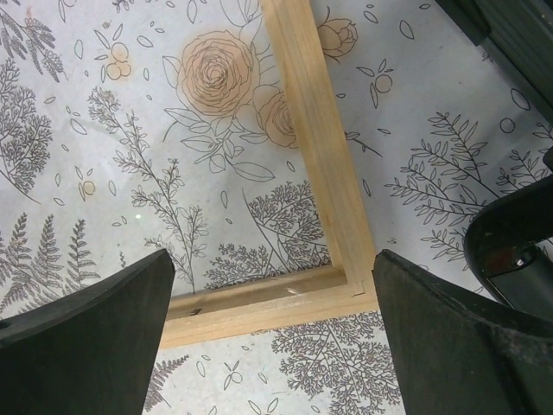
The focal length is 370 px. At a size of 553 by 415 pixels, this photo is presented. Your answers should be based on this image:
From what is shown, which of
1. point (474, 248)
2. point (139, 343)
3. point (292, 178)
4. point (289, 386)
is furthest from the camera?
point (289, 386)

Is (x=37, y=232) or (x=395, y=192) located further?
(x=37, y=232)

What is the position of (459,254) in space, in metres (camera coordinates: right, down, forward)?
(0.084, 0.022, 0.172)

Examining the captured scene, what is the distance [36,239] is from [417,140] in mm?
212

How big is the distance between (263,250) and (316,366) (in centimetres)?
6.8

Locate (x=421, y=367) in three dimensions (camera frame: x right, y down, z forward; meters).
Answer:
(0.039, 0.043, 0.100)

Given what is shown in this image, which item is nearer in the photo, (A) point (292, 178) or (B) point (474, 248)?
(B) point (474, 248)

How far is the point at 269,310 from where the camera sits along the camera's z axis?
0.179 m

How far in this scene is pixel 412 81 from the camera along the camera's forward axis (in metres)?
0.162

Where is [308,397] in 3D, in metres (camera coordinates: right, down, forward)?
(0.017, 0.102, 0.199)

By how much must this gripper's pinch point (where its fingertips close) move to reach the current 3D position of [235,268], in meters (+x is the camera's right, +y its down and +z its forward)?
(-0.019, 0.012, 0.044)

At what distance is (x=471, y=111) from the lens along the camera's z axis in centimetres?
16.0

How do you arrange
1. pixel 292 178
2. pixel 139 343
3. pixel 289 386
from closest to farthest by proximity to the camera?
1. pixel 139 343
2. pixel 292 178
3. pixel 289 386

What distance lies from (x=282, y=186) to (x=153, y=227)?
0.240 ft

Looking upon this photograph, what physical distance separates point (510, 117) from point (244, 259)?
137mm

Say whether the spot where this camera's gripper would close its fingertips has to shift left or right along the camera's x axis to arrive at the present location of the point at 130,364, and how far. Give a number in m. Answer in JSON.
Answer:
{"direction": "left", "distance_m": 0.040}

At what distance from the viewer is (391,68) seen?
163 mm

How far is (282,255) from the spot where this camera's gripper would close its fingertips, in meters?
0.039

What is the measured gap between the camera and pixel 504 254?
14.6 centimetres

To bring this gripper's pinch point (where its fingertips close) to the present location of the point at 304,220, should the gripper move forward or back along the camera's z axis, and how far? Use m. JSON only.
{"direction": "forward", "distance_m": 0.033}

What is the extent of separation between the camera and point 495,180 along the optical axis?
16.4cm

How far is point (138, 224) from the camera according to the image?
199mm

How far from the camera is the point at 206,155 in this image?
0.185 meters

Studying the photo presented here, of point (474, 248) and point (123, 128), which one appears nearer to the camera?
point (474, 248)

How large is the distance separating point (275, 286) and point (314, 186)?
5.5 cm

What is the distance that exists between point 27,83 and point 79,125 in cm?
3.7

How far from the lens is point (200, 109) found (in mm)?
181
